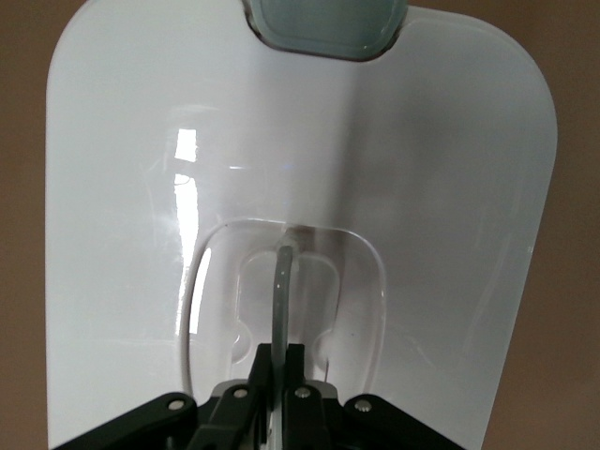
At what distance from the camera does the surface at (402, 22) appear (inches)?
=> It's roughly 6.5 inches from the lens.
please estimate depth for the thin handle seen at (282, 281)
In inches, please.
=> The camera is 6.6 inches from the thin handle seen at (282, 281).
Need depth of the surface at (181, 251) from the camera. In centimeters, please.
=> I'd estimate 17.8 centimeters.
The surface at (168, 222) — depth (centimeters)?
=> Close to 17.5 centimeters.
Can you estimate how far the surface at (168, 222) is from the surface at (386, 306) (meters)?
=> It comes to 0.118 meters.
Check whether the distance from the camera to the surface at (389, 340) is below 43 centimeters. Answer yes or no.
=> Yes
